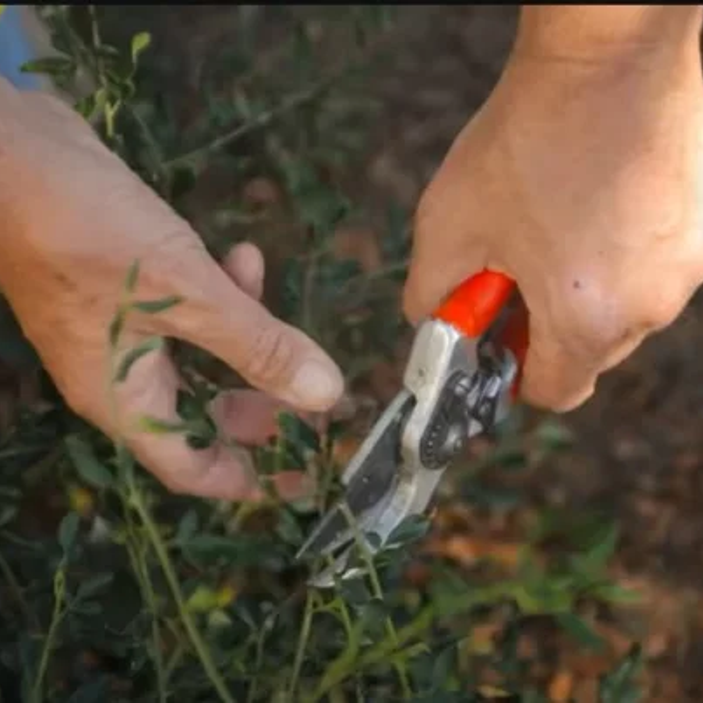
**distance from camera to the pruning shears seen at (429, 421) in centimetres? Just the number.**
73.5

